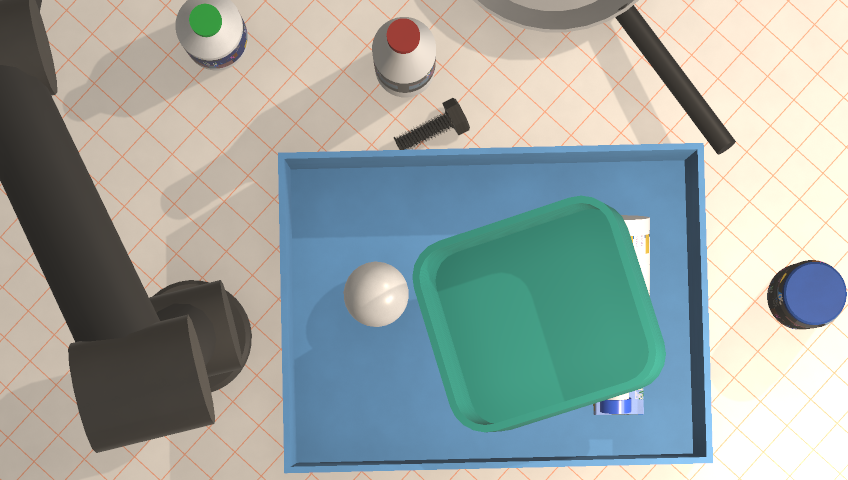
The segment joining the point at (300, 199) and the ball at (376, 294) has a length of 0.14 m.
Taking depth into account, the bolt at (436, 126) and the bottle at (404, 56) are 0.18 m apart.
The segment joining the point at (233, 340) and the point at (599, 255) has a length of 0.35 m.
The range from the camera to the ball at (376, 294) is 2.39 m.
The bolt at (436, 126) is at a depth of 2.44 m.
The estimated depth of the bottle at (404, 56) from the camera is 2.27 m.
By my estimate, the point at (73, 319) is 1.90 m from the camera.
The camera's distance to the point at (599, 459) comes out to 2.33 m.
